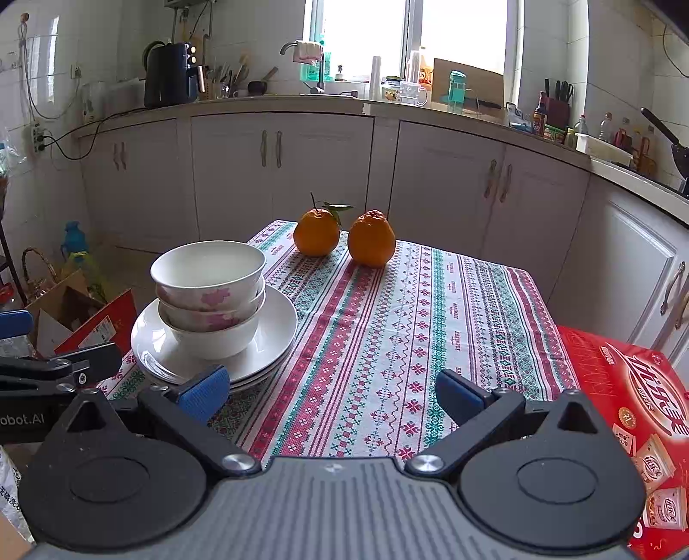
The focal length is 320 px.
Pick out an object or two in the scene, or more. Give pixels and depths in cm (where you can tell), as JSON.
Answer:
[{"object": "patterned tablecloth", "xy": [387, 327], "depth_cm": 40.5}, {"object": "red snack box", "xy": [637, 396]}]

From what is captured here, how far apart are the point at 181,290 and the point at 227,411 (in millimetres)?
122

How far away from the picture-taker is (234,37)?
1222 mm

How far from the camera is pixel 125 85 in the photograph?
1065 millimetres

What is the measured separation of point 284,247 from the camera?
573mm

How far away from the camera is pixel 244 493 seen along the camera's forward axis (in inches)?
1.79

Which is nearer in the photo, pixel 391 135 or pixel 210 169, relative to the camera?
pixel 391 135

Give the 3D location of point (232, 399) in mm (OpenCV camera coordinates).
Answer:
(-99, 101, 292)

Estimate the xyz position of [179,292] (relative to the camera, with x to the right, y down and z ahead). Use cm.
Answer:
(-12.5, -0.3, 24.0)

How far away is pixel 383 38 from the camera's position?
121.8 centimetres

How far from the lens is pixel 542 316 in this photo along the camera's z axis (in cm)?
45.0

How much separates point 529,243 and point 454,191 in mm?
364

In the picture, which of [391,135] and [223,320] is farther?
[391,135]

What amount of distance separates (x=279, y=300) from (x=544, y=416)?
1.037 feet

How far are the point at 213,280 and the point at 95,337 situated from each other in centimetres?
63.6

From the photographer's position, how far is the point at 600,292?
77.3 cm

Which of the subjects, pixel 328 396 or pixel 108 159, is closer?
pixel 328 396

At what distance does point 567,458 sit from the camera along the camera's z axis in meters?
0.045
